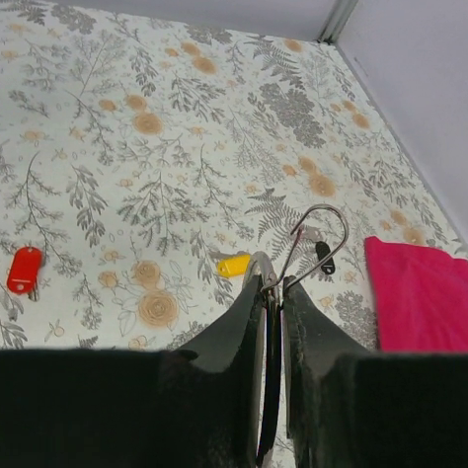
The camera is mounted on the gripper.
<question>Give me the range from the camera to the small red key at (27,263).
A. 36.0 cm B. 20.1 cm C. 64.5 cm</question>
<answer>A.</answer>
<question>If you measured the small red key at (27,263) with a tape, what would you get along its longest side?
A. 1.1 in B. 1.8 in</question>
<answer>B.</answer>
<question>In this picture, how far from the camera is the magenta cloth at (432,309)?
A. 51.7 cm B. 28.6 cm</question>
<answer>A.</answer>
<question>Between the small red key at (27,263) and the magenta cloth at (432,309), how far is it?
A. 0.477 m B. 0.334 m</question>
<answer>A.</answer>
